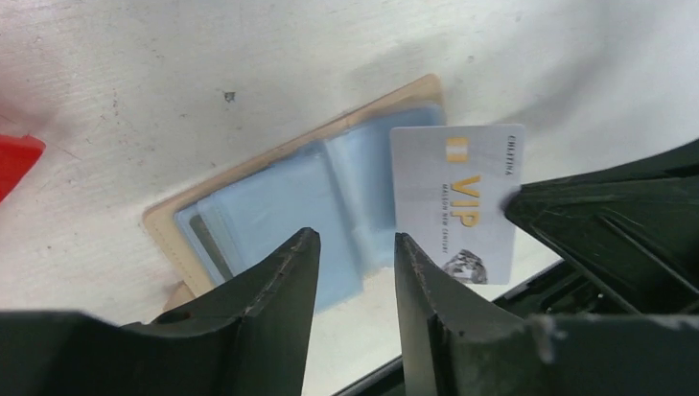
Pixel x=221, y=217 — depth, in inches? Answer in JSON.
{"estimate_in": 7.7}

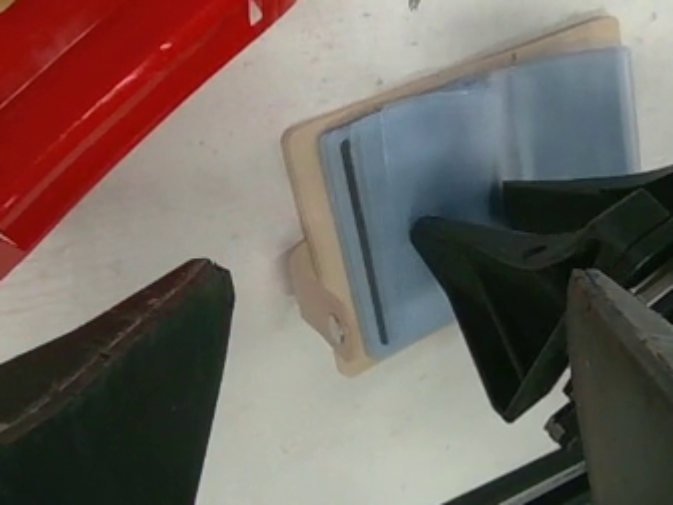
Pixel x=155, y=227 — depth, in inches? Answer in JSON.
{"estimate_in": 11.4}

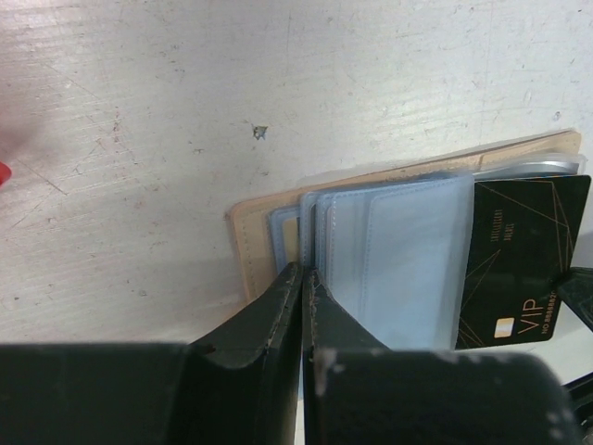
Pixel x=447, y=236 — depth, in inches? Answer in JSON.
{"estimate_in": 6.4}

